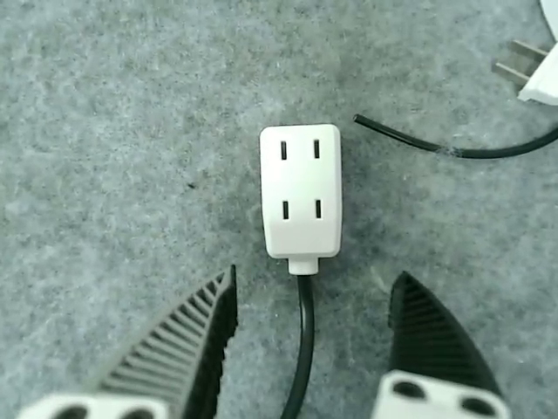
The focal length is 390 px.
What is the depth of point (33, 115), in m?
0.170
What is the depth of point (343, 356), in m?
0.159
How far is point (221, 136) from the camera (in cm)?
16.9
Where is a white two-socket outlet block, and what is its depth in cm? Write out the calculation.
Location: (301, 187)
Edge pixels: (299, 125), (304, 275)
Size in pixels = √((304 − 299)² + (275 − 125)²) = 150 px
Real size ≈ 5.7 cm
Distance = focal length × real size ÷ size in pixels = 390 × 5.7 ÷ 150 = 14.8 cm
